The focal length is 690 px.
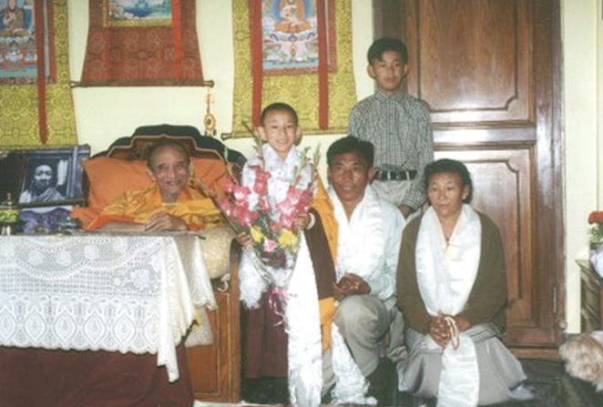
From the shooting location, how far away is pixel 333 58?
460 centimetres

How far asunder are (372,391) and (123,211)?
5.33 feet

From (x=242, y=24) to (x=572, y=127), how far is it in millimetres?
2297

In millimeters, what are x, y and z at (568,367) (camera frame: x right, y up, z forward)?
(1255, -769, 3225)

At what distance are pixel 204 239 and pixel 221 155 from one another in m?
1.01

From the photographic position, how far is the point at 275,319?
135 inches

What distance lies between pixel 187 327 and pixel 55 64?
2.76 m

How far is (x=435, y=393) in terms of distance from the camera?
3391mm

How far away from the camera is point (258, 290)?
3.38 m

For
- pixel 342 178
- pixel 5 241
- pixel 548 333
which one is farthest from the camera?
pixel 548 333

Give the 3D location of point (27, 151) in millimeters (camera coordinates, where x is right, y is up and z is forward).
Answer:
(-1897, 360, 4779)

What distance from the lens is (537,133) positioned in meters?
4.40

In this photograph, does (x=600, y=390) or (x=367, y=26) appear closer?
(x=600, y=390)

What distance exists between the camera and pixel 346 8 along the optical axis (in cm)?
458

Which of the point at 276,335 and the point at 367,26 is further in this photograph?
the point at 367,26

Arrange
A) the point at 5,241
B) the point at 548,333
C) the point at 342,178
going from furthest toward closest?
1. the point at 548,333
2. the point at 342,178
3. the point at 5,241

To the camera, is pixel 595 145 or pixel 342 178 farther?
pixel 595 145

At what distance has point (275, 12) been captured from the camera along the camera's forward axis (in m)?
4.66

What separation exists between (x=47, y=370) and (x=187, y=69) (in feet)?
7.72

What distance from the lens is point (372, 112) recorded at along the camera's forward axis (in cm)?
422

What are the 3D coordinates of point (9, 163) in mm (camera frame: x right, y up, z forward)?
(-1977, 272, 4671)

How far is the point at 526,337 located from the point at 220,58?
2770mm

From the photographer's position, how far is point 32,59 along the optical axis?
4882 mm
